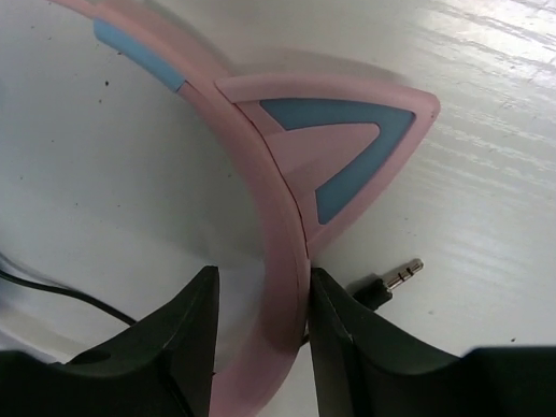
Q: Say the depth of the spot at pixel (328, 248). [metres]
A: 0.144 m
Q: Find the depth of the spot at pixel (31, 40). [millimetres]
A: 130 mm
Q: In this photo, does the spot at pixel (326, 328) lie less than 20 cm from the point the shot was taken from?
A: yes
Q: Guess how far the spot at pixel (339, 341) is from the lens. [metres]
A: 0.084 m
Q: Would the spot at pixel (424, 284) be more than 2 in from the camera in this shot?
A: yes
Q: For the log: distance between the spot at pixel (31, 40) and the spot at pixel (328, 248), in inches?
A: 4.6 in
